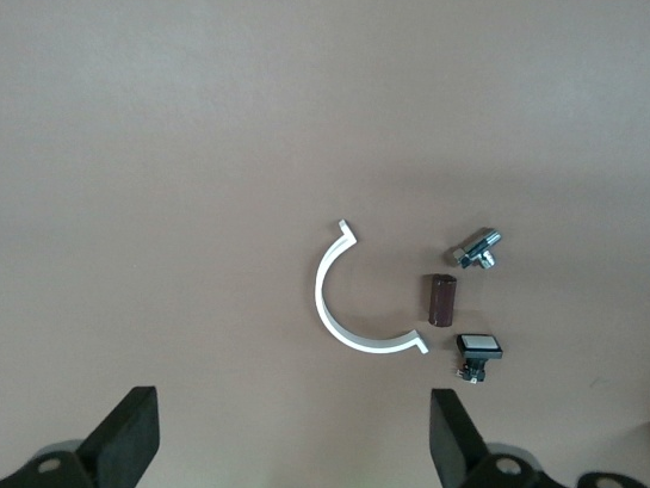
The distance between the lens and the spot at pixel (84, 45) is 51.1cm.
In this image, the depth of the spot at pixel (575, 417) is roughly 64.0cm.
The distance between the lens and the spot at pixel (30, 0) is 49.9cm.
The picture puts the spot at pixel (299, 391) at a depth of 62.8cm.
